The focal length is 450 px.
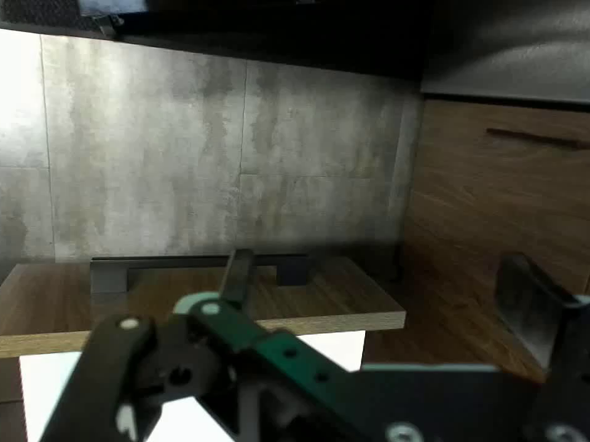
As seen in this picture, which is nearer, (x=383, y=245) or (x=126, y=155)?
(x=126, y=155)

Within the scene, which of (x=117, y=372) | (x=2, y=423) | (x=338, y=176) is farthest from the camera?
(x=338, y=176)

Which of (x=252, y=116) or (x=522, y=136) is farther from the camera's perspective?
(x=252, y=116)

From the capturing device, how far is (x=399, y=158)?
1.409m

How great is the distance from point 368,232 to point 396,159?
0.810 feet

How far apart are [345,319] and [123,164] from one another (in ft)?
3.119

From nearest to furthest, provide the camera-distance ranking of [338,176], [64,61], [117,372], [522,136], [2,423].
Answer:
1. [117,372]
2. [2,423]
3. [522,136]
4. [64,61]
5. [338,176]

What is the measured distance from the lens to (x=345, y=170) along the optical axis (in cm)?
137.7

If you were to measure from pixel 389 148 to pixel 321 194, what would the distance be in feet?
0.840

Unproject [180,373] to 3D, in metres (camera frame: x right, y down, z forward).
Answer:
(-0.029, 0.038, 0.113)

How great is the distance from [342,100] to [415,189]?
1.100ft

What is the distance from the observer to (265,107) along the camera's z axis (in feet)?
4.169

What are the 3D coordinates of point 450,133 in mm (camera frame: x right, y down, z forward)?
(402, -227, 1176)

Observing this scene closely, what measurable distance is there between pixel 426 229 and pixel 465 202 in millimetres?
175

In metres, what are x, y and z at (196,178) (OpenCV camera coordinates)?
(-0.279, -0.120, 1.281)

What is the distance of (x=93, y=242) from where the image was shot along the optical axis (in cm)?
125.9

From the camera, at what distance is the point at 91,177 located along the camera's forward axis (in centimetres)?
121.1

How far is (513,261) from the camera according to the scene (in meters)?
0.150

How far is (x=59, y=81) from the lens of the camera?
1.129 meters

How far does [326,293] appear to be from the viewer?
50.3 centimetres

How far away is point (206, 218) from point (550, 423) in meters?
1.285

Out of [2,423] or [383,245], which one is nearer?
[2,423]

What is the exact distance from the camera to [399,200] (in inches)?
57.03
